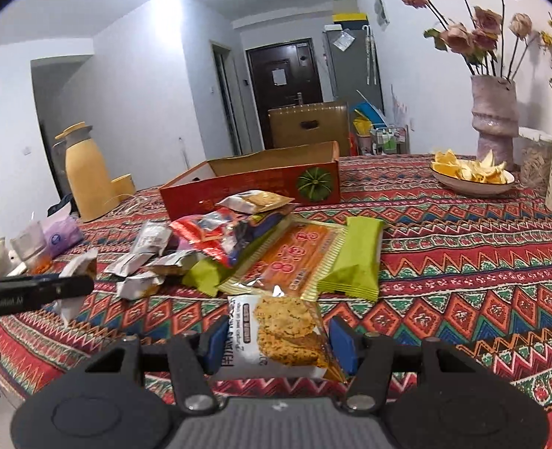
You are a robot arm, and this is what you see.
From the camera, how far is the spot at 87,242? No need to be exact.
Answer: 0.54 m
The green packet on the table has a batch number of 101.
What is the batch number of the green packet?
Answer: 101
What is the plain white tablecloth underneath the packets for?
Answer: The tablecloth isn't plain white; it has a busy pattern in red, dark and pale colours.
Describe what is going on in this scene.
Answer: A black gripper is at a wrapped item on a table covered with a patterned cloth. Shiny, colourful packets are piled further back, in front of a wide dark red box. Behind the table are pale walls and a dark door.
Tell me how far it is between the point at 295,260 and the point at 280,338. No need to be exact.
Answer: 0.17 m
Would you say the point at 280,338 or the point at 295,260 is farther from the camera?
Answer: the point at 295,260
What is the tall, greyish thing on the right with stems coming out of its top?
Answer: A vase of flowers
